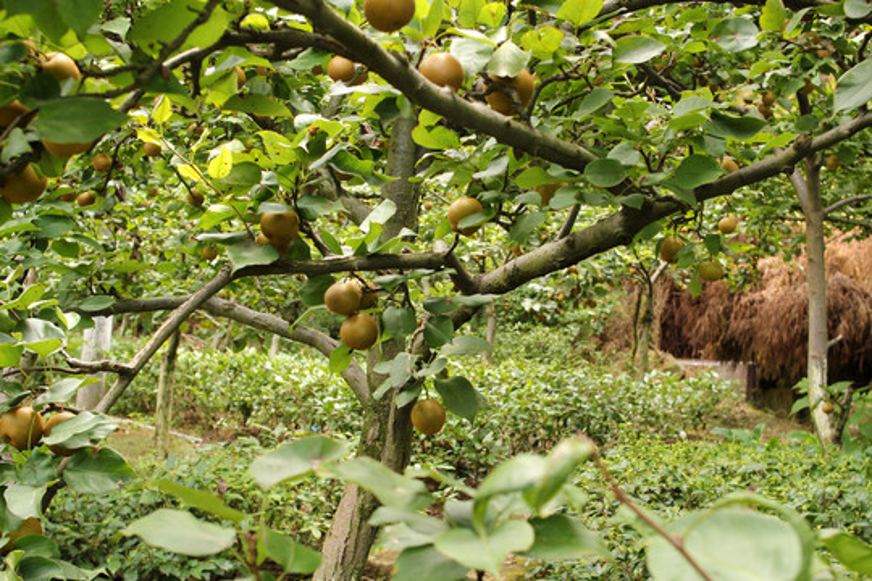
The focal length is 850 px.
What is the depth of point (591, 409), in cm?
542.2
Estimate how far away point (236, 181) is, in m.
1.539
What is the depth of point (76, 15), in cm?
100.3
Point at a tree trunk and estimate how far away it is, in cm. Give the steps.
Location: (814, 297)
Endpoints: (811, 162), (824, 443)
Size in the image = sqrt((824 - 811)**2 + (443 - 162)**2) = 281 px
Real size ~ 151.6 cm
Distance from the camera = focal length * real size / size in the image = 850 * 151.6 / 281 = 458.6 cm
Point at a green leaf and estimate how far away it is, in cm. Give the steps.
Location: (181, 533)
Endpoints: (128, 525), (234, 543)
Size in the image = sqrt((234 - 128)**2 + (543 - 525)**2) = 108 px
Real size ~ 11.8 cm
Distance from the camera = focal length * real size / size in the image = 850 * 11.8 / 108 = 92.9 cm
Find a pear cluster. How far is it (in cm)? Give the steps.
Location: (351, 309)
Endpoints: (344, 283), (365, 349)
Size in the image = sqrt((365 - 344)**2 + (349 - 283)**2) = 69 px
Real size ~ 13.1 cm
Distance from the camera = focal length * real size / size in the image = 850 * 13.1 / 69 = 161.4 cm
